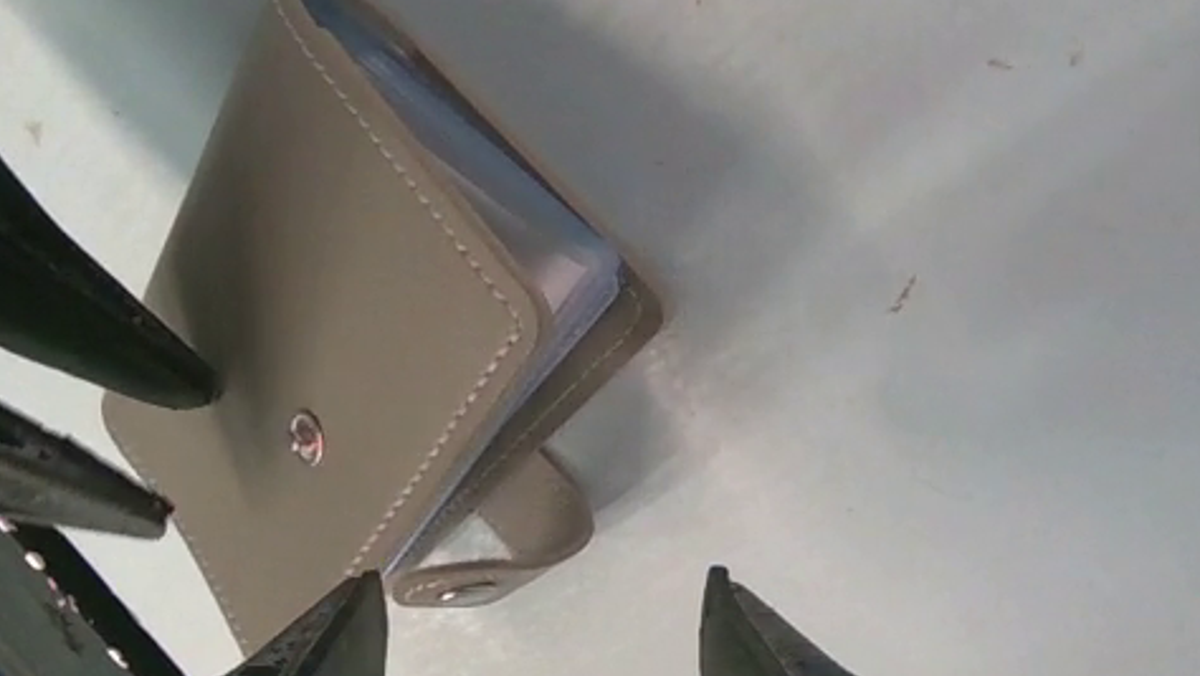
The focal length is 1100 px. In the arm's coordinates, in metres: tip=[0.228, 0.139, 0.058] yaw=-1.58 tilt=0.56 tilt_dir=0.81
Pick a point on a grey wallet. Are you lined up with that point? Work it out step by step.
Grey wallet: pixel (403, 297)
Going straight down, the gripper lands at: (661, 444)
Offset right in the picture ≈ -0.025 m
Offset up in the picture ≈ 0.035 m
Picture right, in the arm's axes = (cos(yaw), sin(yaw)) = (cos(-1.58), sin(-1.58)) = (-0.009, -1.000)
Picture up, in the arm's axes = (-sin(yaw), cos(yaw)) = (1.000, -0.009)
Move = offset right · picture right + offset up · picture up = -0.025 · (-0.009, -1.000) + 0.035 · (1.000, -0.009) = (0.035, 0.025) m
Goal = tip + move = (0.228, 0.139) + (0.035, 0.025) = (0.263, 0.164) m
Length of the move = √(0.035² + 0.025²) = 0.043 m
Lined up (within 0.02 m)? 0.043 ≥ 0.02, so no
